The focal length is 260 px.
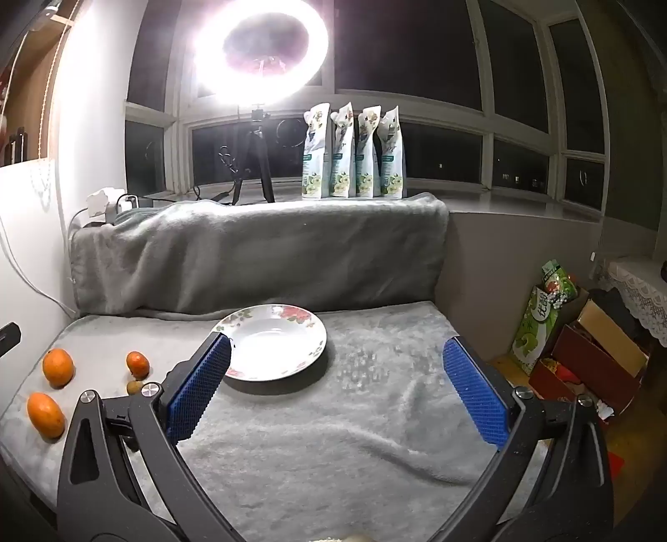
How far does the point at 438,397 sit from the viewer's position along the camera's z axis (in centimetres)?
26.8

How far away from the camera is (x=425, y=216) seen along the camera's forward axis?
1.438 ft

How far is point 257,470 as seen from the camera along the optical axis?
0.183 metres

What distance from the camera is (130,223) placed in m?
0.368

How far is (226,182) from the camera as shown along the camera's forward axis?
112.6 cm

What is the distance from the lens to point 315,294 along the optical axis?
0.467 m

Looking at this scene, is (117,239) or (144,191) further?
(144,191)

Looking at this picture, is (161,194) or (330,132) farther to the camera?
(161,194)

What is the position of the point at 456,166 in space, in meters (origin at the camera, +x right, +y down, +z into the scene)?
(0.656, -0.522, 1.219)

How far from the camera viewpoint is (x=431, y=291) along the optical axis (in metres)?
0.491

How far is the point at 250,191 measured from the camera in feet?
3.543

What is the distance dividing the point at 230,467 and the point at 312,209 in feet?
1.261

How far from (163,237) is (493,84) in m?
1.700

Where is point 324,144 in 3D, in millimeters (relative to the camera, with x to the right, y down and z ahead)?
(-23, -263, 532)

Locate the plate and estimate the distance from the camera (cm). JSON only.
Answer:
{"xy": [308, 354], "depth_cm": 33.7}

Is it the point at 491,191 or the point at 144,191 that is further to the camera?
the point at 491,191

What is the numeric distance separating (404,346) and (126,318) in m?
0.555

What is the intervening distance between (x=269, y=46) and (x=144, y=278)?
54.6 centimetres
